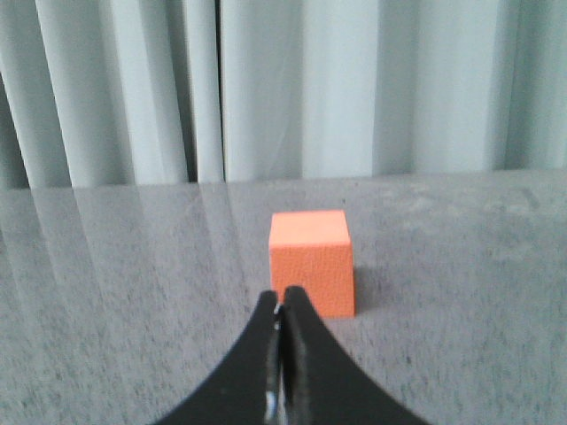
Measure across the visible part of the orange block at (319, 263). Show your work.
Physical span: about 5.7 cm
Edge pixels: (271, 267), (351, 262)
Span in pixels = sqrt((351 - 271)^2 + (267 - 262)^2) = 80 px
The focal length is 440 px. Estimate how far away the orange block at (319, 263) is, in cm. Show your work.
Depth = focal length * physical span / span in pixels = 440 * 5.7 / 80 = 31.4 cm
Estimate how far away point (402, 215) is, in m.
0.501
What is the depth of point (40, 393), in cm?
26.8
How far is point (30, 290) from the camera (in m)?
0.392
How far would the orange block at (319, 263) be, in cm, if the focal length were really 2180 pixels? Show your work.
Depth = focal length * physical span / span in pixels = 2180 * 5.7 / 80 = 155.3 cm
